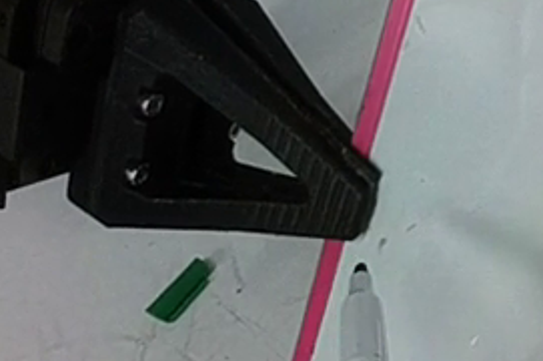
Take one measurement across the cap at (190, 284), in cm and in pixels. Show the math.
True size ≈ 4.3 cm
Opposite edges: (158, 317), (212, 263)
Size in the image = √((212 − 158)² + (317 − 263)²) = 76 px
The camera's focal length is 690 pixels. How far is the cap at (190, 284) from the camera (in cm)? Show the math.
Depth = focal length × true size / size in the image = 690 × 4.3 / 76 = 39.0 cm
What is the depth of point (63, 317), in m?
0.38
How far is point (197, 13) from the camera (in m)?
0.18
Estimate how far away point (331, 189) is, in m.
0.17
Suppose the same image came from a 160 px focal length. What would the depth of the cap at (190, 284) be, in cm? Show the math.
Depth = focal length × true size / size in the image = 160 × 4.3 / 76 = 9.1 cm
